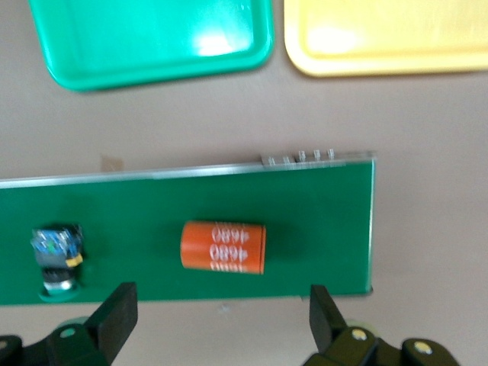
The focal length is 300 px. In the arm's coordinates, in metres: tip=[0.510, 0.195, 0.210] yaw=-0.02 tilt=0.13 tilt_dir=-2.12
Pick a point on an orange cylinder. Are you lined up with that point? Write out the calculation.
Orange cylinder: pixel (221, 247)
Spot straight below the gripper: (243, 209)
Offset right in the image ≈ -0.019 m
Offset up in the image ≈ -0.028 m
Image right, in the arm's axes = (cos(yaw), sin(yaw)) = (cos(-0.02), sin(-0.02)) = (1.000, -0.020)
Image up, in the arm's axes = (-sin(yaw), cos(yaw)) = (0.020, 1.000)
Move = offset right × image right + offset up × image up = -0.019 × (1.000, -0.020) + (-0.028) × (0.020, 1.000) = (-0.020, -0.028) m
New position = tip + move = (0.510, 0.195) + (-0.020, -0.028) = (0.490, 0.167) m
Length of the move = √((-0.020)² + (-0.028)²) = 0.034 m
Lined up (within 0.02 m)? 0.034 ≥ 0.02, so no
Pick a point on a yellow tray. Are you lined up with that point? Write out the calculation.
Yellow tray: pixel (334, 37)
Spot straight below the gripper: (243, 209)
Offset right in the image ≈ 0.098 m
Offset up in the image ≈ 0.178 m
Image right, in the arm's axes = (cos(yaw), sin(yaw)) = (cos(-0.02), sin(-0.02)) = (1.000, -0.020)
Image up, in the arm's axes = (-sin(yaw), cos(yaw)) = (0.020, 1.000)
Move = offset right × image right + offset up × image up = 0.098 × (1.000, -0.020) + 0.178 × (0.020, 1.000) = (0.102, 0.176) m
New position = tip + move = (0.510, 0.195) + (0.102, 0.176) = (0.612, 0.371) m
Length of the move = √(0.102² + 0.176²) = 0.203 m
Lined up (within 0.02 m)? 0.203 ≥ 0.02, so no
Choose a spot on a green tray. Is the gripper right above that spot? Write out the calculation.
Green tray: pixel (107, 43)
Spot straight below the gripper: (243, 209)
Offset right in the image ≈ -0.158 m
Offset up in the image ≈ 0.178 m
Image right, in the arm's axes = (cos(yaw), sin(yaw)) = (cos(-0.02), sin(-0.02)) = (1.000, -0.020)
Image up, in the arm's axes = (-sin(yaw), cos(yaw)) = (0.020, 1.000)
Move = offset right × image right + offset up × image up = -0.158 × (1.000, -0.020) + 0.178 × (0.020, 1.000) = (-0.154, 0.181) m
New position = tip + move = (0.510, 0.195) + (-0.154, 0.181) = (0.356, 0.376) m
Length of the move = √((-0.154)² + 0.181²) = 0.238 m
Lined up (within 0.02 m)? 0.238 ≥ 0.02, so no
